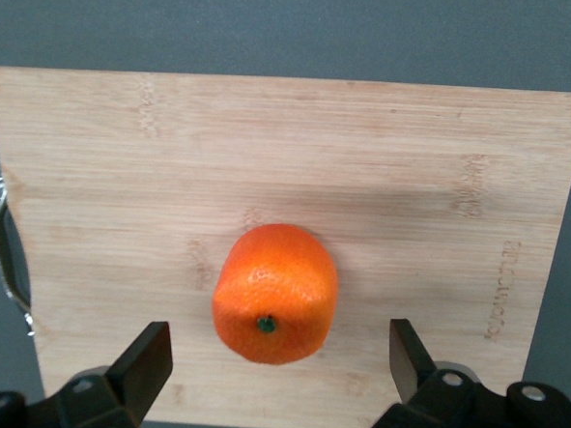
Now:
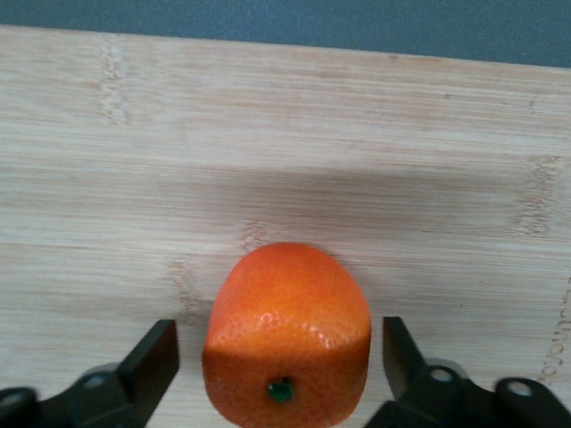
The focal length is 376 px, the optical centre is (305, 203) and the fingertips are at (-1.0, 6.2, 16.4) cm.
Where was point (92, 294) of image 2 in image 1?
[131, 266]
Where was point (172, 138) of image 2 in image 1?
[190, 147]
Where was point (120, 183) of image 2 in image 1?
[152, 180]
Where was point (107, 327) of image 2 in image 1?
[142, 292]
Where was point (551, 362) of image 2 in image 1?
[494, 323]
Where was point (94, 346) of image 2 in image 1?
[132, 307]
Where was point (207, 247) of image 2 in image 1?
[217, 229]
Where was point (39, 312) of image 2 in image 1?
[92, 280]
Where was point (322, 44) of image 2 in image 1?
[299, 75]
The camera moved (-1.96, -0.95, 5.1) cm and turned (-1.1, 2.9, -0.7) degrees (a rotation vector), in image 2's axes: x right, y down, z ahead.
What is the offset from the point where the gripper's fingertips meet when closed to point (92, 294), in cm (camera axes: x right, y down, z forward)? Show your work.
Match in image 1: (131, 266)
Lens distortion: small
Corrected for the turn = (131, 266) rotated by (1.1, -2.9, 0.7) degrees = (107, 258)
Disparity in y = 258 - 294 = -36 px
Pixels from centre = 258 - 203 = 55 px
Depth = (focal length * move down - pixels from centre * move ahead) / disparity = (376 * (-0.95) - 55 * 5.1) / (-36) = (-357.2 - 280.5) / (-36) = -637.7 / (-36) = 17.7 cm
Right of the camera = (x - centre x) * depth / focal length = (92 - 305) * 17.7 / 376 = -10.0 cm
Down from the camera = (y - centre y) * depth / focal length = (294 - 203) * 17.7 / 376 = 4.3 cm
Offset = (right, down, depth) - fingertips = (-10.0, 4.3, 17.7) - (-1.0, 6.2, 16.4) = (-9.0, -1.9, 1.3) cm
Between the fingers? no
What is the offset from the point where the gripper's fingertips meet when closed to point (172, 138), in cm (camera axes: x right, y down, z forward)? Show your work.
Match in image 1: (190, 147)
Lens distortion: small
Corrected for the turn = (190, 147) rotated by (1.1, -2.9, 0.7) degrees = (169, 137)
Disparity in x = 169 - 172 = -3 px, too small to triangulate
Depth by eye ~ 15.4 cm
Right of the camera = (x - centre x) * depth / focal length = (172 - 305) * 15.4 / 376 = -5.4 cm
Down from the camera = (y - centre y) * depth / focal length = (138 - 203) * 15.4 / 376 = -2.7 cm
Offset = (right, down, depth) - fingertips = (-5.4, -2.7, 15.4) - (-1.0, 6.2, 16.4) = (-4.4, -8.9, -1.0) cm
Between the fingers? no
